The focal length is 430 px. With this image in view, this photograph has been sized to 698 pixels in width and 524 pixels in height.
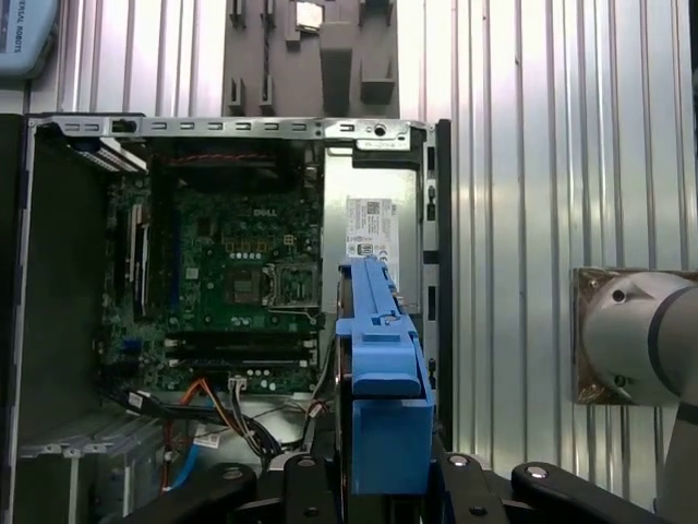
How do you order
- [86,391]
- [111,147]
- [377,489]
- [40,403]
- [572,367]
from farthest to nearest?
[572,367], [86,391], [111,147], [40,403], [377,489]

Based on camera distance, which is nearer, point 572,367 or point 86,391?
point 86,391

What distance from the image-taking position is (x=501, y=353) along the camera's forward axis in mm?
507

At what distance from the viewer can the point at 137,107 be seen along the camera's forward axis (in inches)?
20.44

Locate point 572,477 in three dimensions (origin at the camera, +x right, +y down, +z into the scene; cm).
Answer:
(5.5, 5.2, 10.5)

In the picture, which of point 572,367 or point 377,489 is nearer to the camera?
point 377,489

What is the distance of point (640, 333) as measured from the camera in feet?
1.39

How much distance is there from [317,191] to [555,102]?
12.41 inches

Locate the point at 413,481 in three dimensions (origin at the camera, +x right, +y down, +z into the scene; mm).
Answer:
(17, 55, 110)

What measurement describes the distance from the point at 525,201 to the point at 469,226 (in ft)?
0.25

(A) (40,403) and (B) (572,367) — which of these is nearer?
(A) (40,403)

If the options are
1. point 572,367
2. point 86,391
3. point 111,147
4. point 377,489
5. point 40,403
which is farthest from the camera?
point 572,367

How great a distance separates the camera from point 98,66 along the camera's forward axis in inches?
20.57

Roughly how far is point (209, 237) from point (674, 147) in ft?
1.88

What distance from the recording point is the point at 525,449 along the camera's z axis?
499mm

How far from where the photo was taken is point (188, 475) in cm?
42.1

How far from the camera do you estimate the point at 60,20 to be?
0.53m

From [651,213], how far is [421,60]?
0.34 meters

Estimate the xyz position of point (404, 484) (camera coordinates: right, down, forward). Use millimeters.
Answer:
(15, 55, 110)

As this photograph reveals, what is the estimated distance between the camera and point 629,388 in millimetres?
469

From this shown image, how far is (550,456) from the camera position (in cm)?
49.9

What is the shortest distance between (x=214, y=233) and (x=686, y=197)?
569 millimetres

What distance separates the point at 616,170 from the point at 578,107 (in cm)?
9.1
